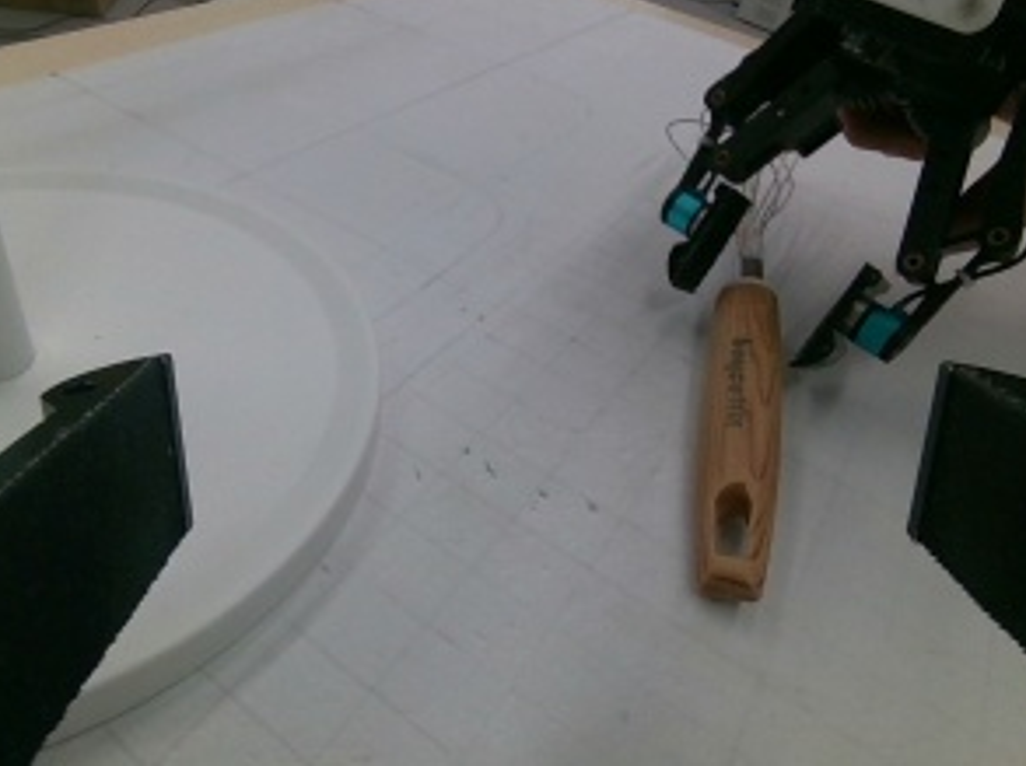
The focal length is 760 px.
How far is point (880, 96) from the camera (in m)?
0.244
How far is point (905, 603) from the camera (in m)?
0.205
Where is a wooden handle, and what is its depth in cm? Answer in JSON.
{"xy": [744, 435], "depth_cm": 21.8}
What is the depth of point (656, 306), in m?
0.297
